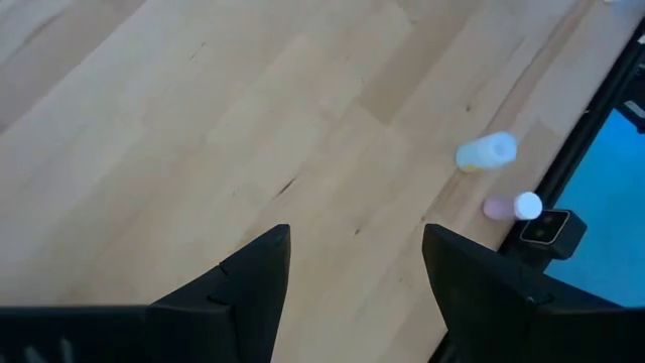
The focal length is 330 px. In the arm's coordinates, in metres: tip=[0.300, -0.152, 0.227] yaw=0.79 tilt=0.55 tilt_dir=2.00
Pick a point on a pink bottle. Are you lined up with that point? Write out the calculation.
Pink bottle: pixel (502, 208)
Where the gripper would land: (287, 238)
Gap right in the picture ~ 0.218 m
Gap up in the picture ~ 0.032 m
Picture right, in the arm's axes = (cos(yaw), sin(yaw)) = (cos(0.79), sin(0.79)) = (0.704, 0.710)
Picture up, in the arm's axes = (-sin(yaw), cos(yaw)) = (-0.710, 0.704)
Move = gap right * picture right + gap up * picture up = 0.218 * (0.704, 0.710) + 0.032 * (-0.710, 0.704) = (0.131, 0.177) m
New position = tip + move = (0.300, -0.152) + (0.131, 0.177) = (0.431, 0.025) m
Distance to move = sqrt(0.131**2 + 0.177**2) = 0.220 m
Lined up (within 0.02 m)? 0.220 >= 0.02, so no
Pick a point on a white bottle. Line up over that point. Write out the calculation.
White bottle: pixel (489, 152)
Where the gripper would land: (287, 238)
Gap right in the picture ~ 0.190 m
Gap up in the picture ~ 0.084 m
Picture right, in the arm's axes = (cos(yaw), sin(yaw)) = (cos(0.79), sin(0.79)) = (0.704, 0.710)
Picture up, in the arm's axes = (-sin(yaw), cos(yaw)) = (-0.710, 0.704)
Move = gap right * picture right + gap up * picture up = 0.190 * (0.704, 0.710) + 0.084 * (-0.710, 0.704) = (0.074, 0.194) m
New position = tip + move = (0.300, -0.152) + (0.074, 0.194) = (0.374, 0.042) m
Distance to move = sqrt(0.074**2 + 0.194**2) = 0.208 m
Lined up before the move (within 0.02 m)? 0.208 >= 0.02, so no
